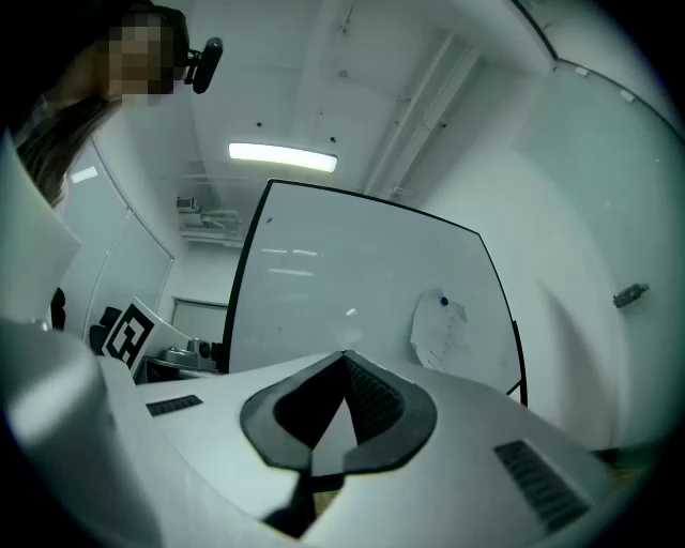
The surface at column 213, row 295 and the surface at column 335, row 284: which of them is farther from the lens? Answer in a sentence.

The farther one is the surface at column 213, row 295.

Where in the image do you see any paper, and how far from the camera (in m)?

column 439, row 333, 0.45 m

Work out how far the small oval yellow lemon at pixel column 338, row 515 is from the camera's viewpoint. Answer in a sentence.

I can't spot any small oval yellow lemon.

